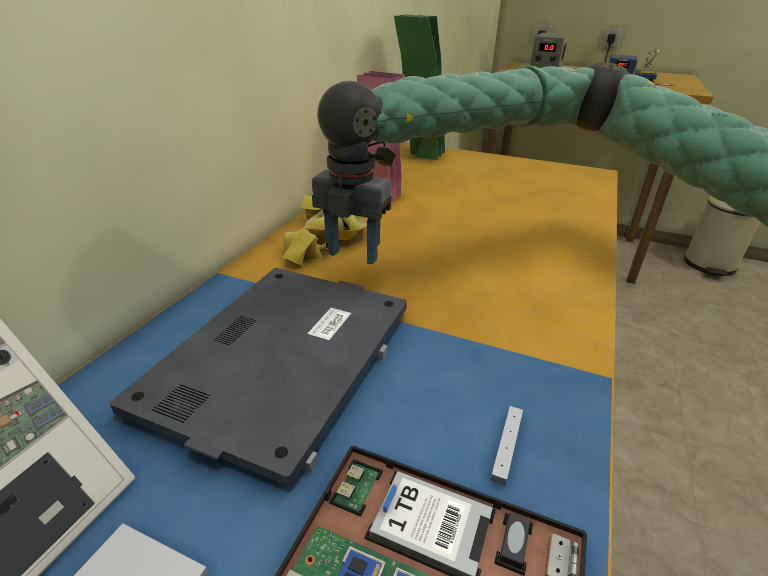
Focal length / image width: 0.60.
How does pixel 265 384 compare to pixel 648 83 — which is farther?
pixel 648 83

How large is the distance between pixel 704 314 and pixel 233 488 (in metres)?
2.330

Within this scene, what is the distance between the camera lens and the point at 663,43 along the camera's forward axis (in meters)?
2.295

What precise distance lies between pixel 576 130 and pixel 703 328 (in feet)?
4.106

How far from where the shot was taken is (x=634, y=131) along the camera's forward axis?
0.755 m

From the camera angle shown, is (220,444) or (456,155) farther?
(456,155)

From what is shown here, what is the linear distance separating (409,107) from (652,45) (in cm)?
232.1

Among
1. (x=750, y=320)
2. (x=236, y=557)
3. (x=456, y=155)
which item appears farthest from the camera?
(x=750, y=320)

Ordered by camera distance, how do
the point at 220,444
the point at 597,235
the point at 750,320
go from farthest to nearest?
the point at 750,320 → the point at 597,235 → the point at 220,444

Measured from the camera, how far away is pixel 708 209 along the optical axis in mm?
2388

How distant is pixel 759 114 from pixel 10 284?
2.978 meters

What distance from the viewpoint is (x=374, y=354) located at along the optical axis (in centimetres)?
64.2

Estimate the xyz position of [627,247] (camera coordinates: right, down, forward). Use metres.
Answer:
(1.403, -0.233, 2.699)

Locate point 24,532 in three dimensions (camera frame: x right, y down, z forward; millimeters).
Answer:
(-315, 214, 411)

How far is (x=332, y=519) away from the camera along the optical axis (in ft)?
1.484

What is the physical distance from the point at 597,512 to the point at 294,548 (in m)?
0.302

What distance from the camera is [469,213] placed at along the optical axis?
1097 mm

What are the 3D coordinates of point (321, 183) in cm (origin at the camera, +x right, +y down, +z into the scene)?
(-9.1, -15.2, 68.3)

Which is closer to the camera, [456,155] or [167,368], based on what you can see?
[167,368]

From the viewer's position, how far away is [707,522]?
1.310 metres

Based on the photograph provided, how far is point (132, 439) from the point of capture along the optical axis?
0.541m

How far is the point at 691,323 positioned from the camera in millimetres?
2093

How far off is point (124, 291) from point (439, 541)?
0.549m
